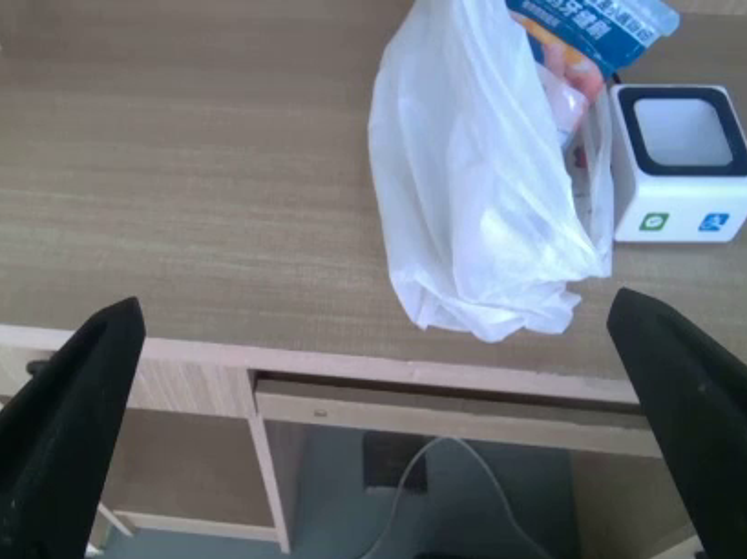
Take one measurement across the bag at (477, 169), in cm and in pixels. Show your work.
Actual size ≈ 16.4 cm
Edges: (371, 176), (610, 162)
Size in the image = √((610 − 371)² + (176 − 162)²) = 239 px
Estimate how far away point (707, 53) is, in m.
0.599
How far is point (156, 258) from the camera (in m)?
0.433
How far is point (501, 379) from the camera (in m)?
0.391
